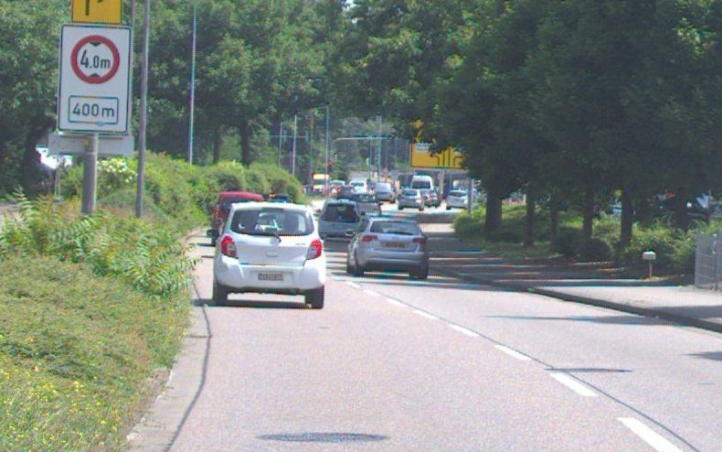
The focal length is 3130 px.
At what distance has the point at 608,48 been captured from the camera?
215 feet

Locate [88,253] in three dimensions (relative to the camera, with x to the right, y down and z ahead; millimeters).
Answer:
(-2494, 255, 28868)

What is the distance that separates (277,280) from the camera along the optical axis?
4487cm

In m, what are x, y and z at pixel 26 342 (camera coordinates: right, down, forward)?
(-2.06, 0.71, 19.37)

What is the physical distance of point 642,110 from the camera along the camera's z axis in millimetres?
65384

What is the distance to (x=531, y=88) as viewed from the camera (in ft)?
238

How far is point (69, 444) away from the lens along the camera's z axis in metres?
15.2

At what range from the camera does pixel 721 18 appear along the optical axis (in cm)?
6273

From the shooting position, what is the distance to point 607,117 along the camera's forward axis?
65.9m

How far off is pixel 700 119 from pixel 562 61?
4230 mm

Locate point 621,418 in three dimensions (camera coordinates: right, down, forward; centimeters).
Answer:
(187, 137, 2245)

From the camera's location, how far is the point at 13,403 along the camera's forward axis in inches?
610

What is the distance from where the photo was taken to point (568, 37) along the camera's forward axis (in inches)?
2610
